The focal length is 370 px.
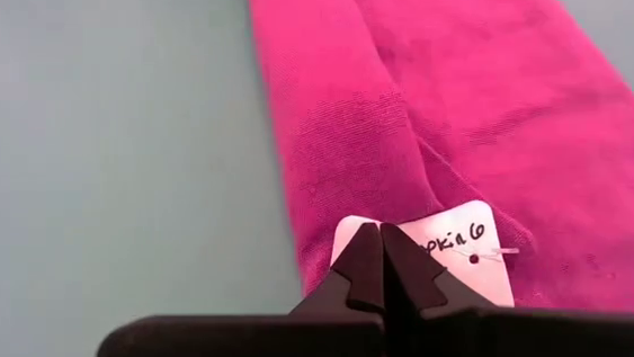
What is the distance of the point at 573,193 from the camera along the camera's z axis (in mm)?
129

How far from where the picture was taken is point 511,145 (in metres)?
0.139

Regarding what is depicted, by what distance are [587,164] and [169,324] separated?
0.501 feet

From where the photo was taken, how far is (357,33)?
0.482 feet

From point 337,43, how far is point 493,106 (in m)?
0.069

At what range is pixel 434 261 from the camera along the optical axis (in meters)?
0.077

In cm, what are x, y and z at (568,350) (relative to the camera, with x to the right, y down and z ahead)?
(2.4, 1.6, 3.3)

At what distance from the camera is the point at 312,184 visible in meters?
0.133

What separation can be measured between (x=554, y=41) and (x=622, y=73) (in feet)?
0.096

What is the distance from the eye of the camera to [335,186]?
0.131 meters

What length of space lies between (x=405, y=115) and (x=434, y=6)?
66mm

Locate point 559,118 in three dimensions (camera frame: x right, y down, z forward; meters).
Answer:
(0.097, -0.024, 0.140)

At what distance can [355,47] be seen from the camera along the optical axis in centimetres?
14.4

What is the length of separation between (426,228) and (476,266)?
1.9 centimetres

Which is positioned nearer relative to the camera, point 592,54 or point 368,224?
point 368,224

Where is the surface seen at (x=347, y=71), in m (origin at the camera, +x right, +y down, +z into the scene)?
(0.012, -0.041, 0.141)

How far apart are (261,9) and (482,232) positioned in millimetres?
127

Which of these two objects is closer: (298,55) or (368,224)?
(368,224)

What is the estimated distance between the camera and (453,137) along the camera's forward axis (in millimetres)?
143

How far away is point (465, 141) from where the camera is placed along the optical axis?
142mm
